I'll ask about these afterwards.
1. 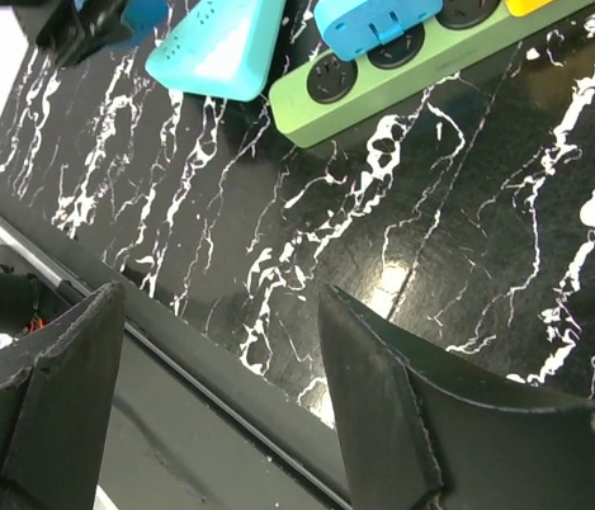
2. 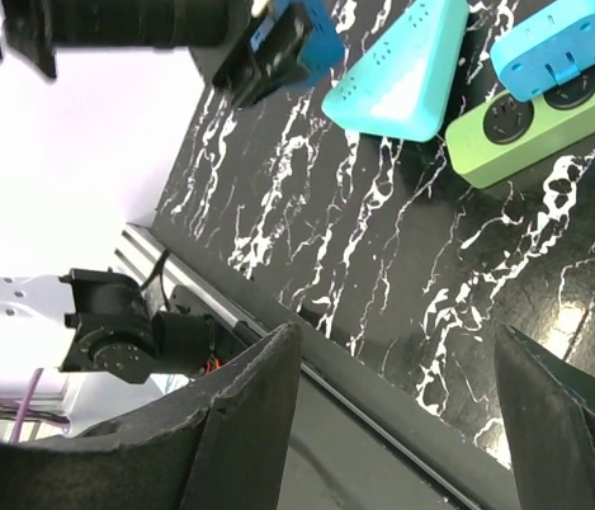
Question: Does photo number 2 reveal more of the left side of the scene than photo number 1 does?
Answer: Yes.

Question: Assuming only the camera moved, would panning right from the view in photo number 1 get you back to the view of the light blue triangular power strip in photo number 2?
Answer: No.

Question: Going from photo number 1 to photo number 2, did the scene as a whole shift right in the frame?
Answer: Yes.

